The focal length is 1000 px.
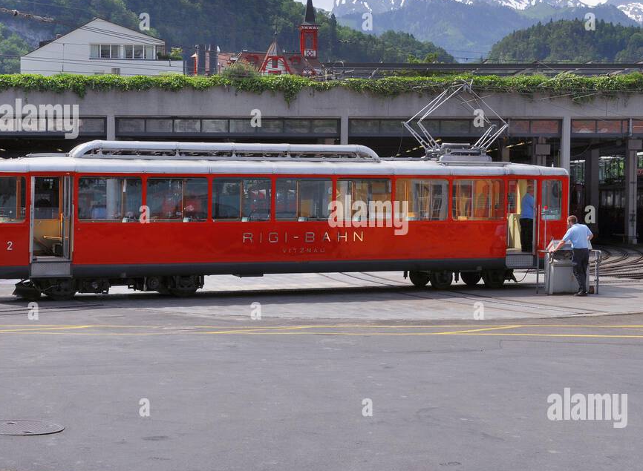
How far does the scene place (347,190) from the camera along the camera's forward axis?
81.5 feet

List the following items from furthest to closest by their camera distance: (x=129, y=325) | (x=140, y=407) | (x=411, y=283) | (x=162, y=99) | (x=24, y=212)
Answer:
(x=162, y=99)
(x=411, y=283)
(x=24, y=212)
(x=129, y=325)
(x=140, y=407)

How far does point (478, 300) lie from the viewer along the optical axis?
23.0 metres

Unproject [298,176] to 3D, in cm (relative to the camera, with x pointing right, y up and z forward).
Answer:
(-55, 145, 2442)

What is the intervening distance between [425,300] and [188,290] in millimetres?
5655

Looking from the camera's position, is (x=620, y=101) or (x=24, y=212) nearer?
(x=24, y=212)

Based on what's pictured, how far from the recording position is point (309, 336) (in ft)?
54.1

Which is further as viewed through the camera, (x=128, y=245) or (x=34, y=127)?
(x=34, y=127)

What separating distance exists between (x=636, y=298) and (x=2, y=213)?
14.6 m

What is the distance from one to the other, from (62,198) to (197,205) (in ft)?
10.0

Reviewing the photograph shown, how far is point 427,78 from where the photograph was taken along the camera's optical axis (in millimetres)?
40936

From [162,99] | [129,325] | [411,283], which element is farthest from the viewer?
[162,99]

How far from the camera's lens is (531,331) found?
56.7 ft

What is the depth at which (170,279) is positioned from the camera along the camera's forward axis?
78.8 ft

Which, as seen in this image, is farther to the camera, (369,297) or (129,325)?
(369,297)

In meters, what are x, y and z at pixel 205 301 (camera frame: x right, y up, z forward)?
(-2.65, -1.51, 22.93)

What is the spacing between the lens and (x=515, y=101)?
135ft

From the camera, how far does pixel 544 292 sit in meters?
24.7

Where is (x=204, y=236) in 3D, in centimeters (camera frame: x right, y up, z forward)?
(-275, -4, 2363)

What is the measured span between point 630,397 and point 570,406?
1.00 metres

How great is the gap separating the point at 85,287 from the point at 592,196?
136 feet

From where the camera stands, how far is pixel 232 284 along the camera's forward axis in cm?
2736

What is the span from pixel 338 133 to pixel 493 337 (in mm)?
26145
